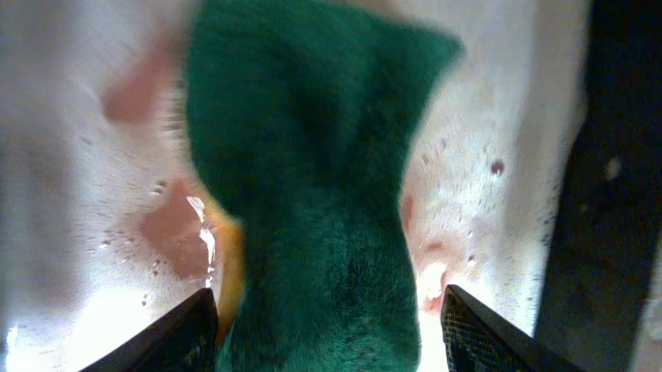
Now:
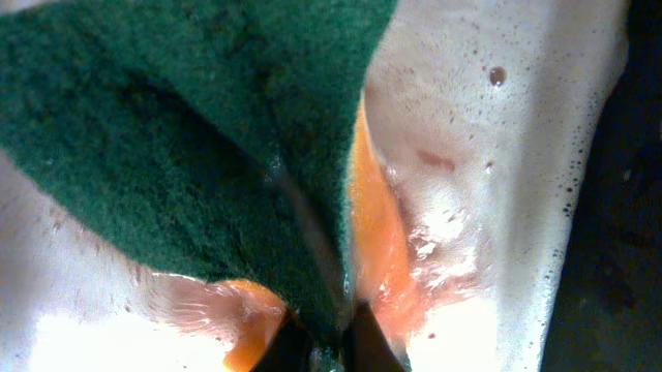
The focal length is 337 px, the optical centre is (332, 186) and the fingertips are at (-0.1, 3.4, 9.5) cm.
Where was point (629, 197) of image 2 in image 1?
[588, 224]
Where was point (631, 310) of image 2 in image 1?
[592, 322]
